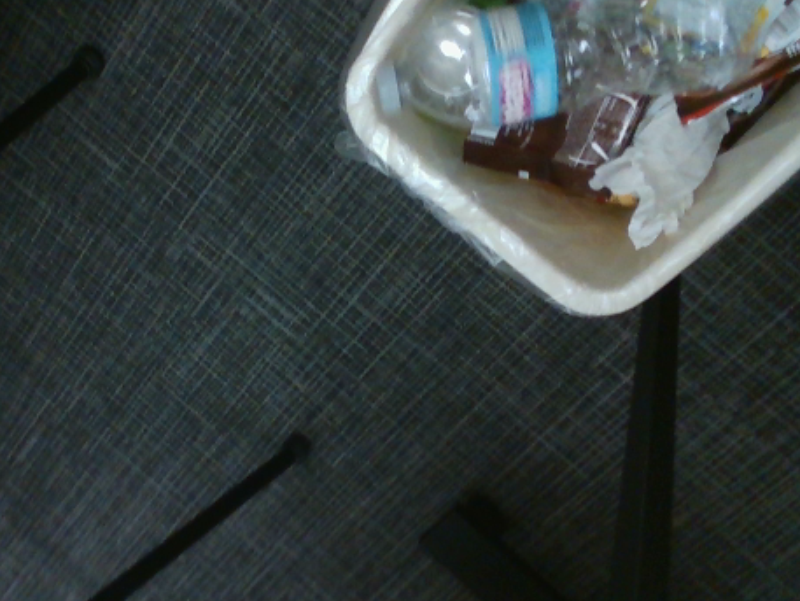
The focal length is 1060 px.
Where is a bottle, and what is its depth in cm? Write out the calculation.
Position in the image: (510, 65)
Endpoints: (377, 80), (731, 40)
Apparent size = sqrt((731 - 377)**2 + (80 - 40)**2) = 356 px
Physical size ~ 19.9 cm
Distance from the camera = focal length * physical size / apparent size = 1060 * 19.9 / 356 = 59.3 cm
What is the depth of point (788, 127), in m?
0.568
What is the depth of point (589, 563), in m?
1.078
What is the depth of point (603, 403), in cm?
101.6
